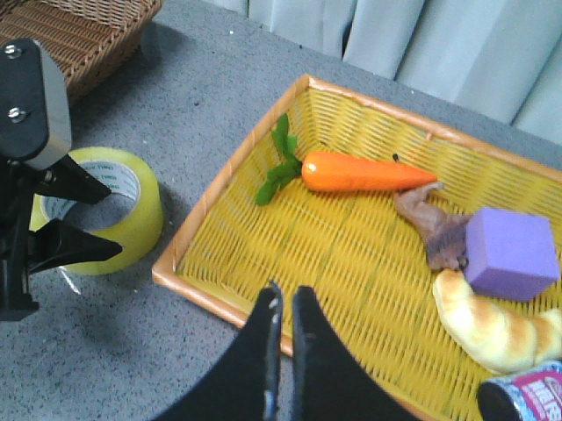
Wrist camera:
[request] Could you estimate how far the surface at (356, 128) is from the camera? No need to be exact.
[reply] Approximately 47 cm
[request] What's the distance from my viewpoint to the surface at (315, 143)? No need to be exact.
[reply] Approximately 49 cm
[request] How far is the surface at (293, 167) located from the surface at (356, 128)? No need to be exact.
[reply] Approximately 9 cm
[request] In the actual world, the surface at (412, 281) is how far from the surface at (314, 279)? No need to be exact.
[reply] Approximately 9 cm
